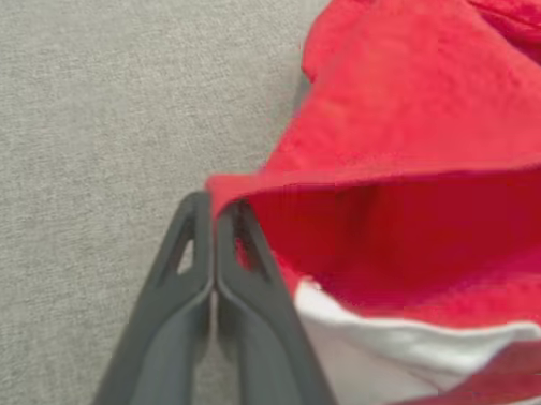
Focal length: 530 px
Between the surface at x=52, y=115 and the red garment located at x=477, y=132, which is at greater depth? the surface at x=52, y=115
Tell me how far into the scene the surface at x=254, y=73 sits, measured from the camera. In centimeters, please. roughly 25.1 centimeters
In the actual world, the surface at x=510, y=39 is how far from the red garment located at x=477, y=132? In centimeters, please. roughly 9.3 centimeters
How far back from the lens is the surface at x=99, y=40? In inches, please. roughly 10.0 inches
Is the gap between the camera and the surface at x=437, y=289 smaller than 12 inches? yes
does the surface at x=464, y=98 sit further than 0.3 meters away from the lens no
